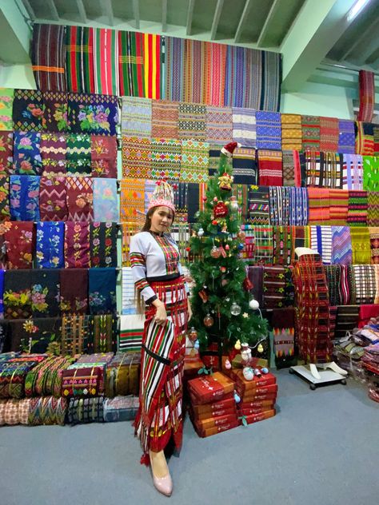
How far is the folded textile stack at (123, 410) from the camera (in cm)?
193.0
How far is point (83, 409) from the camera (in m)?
1.903
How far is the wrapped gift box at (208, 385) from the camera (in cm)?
184.4
